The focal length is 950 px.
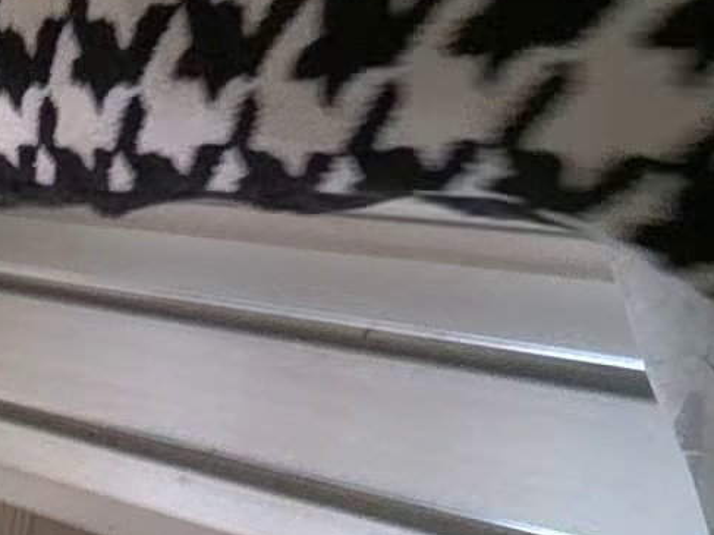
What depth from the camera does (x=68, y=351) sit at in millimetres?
287

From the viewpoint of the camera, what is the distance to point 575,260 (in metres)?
0.231

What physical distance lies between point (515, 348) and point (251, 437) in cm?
7.8

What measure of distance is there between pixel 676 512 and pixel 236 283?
0.120 metres

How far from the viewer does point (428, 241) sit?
243 mm

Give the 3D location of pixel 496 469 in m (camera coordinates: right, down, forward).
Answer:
(0.033, 0.049, 0.241)

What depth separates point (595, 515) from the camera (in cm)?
23.4

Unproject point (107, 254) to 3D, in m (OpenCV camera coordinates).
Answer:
(-0.075, -0.004, 0.278)

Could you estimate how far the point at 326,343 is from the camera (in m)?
0.255

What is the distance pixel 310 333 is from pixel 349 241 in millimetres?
27

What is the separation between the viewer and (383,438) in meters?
0.252

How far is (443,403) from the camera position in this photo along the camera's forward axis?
244 millimetres

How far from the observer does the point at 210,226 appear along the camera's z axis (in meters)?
0.261

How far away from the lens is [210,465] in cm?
27.0

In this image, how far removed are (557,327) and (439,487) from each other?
0.051 metres

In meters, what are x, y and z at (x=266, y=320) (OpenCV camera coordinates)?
(-0.026, 0.014, 0.260)
